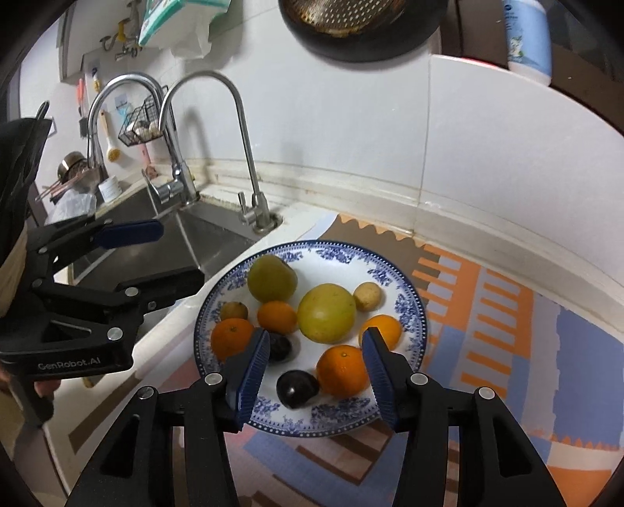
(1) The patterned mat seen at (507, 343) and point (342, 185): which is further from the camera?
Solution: Point (342, 185).
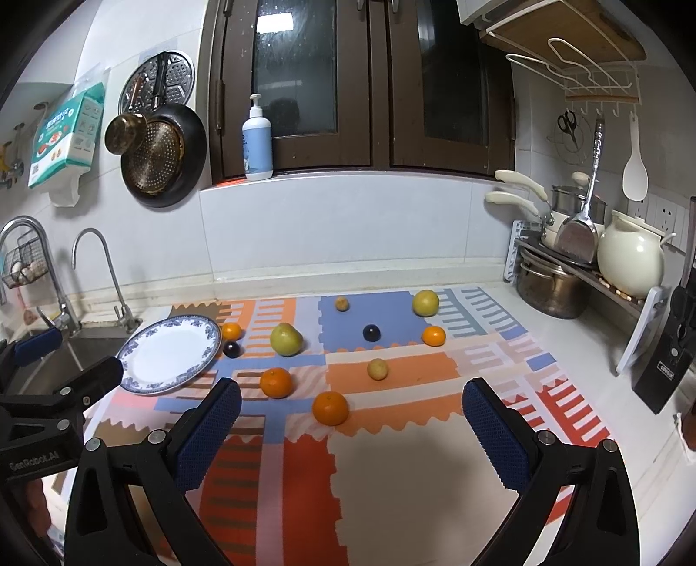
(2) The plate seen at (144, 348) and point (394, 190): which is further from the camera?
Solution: Point (394, 190).
